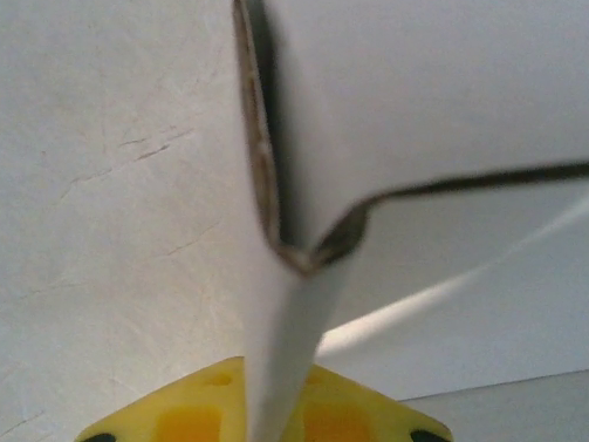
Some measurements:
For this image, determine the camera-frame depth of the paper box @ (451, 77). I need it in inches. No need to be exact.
I'd estimate 5 inches.
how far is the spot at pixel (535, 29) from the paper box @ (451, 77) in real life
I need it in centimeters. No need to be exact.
I get 3 centimeters.
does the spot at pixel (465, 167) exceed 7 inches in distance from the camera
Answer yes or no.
no
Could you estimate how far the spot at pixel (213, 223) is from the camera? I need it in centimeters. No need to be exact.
I'd say 13 centimeters.
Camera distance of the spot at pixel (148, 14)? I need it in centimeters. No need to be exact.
Approximately 12 centimeters.
